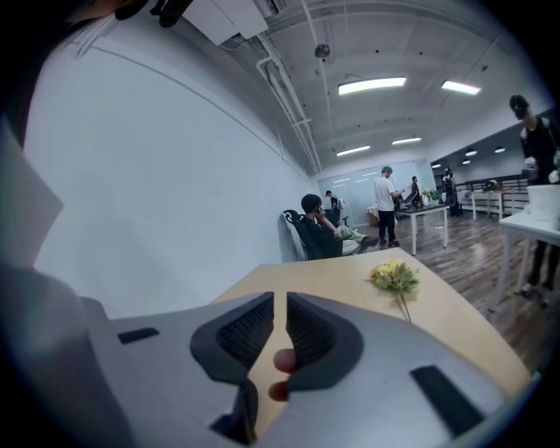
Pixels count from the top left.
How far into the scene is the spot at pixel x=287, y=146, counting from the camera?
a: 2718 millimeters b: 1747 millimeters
a

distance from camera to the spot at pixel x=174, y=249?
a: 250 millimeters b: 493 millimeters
b

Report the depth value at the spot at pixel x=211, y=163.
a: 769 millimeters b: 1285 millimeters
a

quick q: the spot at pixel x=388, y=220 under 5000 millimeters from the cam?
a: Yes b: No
a

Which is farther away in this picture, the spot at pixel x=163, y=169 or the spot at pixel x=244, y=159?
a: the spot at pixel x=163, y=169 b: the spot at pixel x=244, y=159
b

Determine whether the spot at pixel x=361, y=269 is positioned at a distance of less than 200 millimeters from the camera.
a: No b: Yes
a

